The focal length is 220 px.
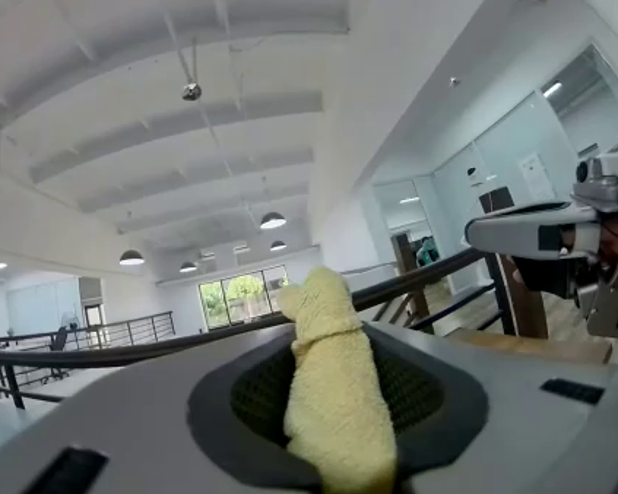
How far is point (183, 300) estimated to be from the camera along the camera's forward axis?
561.2 centimetres

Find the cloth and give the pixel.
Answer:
[338, 393]

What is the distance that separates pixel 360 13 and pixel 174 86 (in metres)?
2.40

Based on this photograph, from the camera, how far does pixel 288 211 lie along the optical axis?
6397 millimetres

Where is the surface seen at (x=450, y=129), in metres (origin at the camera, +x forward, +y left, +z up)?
(2.859, -2.325, 1.896)

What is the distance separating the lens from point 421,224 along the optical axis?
385.4 centimetres

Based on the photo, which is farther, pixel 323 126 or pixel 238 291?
pixel 238 291

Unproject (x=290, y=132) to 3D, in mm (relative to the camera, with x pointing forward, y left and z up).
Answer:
(3697, 379, 2091)

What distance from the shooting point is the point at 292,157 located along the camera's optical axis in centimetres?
444.0

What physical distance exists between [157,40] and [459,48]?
2.79 m

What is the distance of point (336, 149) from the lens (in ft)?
10.76

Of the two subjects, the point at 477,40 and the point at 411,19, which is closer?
the point at 477,40

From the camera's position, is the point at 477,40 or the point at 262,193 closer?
the point at 477,40

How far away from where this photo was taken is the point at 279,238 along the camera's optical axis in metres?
6.50

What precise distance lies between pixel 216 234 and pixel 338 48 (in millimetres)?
5332

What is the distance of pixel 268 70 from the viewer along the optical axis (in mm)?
2330

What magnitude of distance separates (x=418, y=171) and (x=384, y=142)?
225.2 centimetres

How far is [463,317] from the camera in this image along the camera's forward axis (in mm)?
2471
